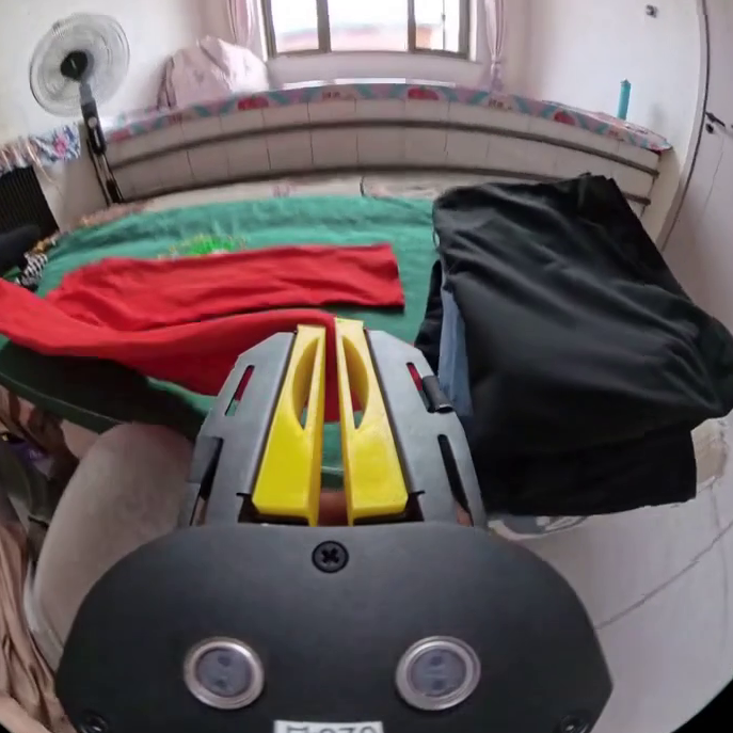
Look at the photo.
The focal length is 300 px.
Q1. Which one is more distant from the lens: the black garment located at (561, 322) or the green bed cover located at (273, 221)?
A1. Between the black garment located at (561, 322) and the green bed cover located at (273, 221), the greater distance from the camera belongs to the green bed cover.

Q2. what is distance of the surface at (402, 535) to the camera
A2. The surface at (402, 535) has a depth from the camera of 54 millimetres.

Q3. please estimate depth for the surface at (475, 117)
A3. Along the camera's viewing axis, the surface at (475, 117) is 1315 millimetres out.

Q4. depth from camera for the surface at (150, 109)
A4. By my estimate, the surface at (150, 109) is 1600 millimetres from the camera.

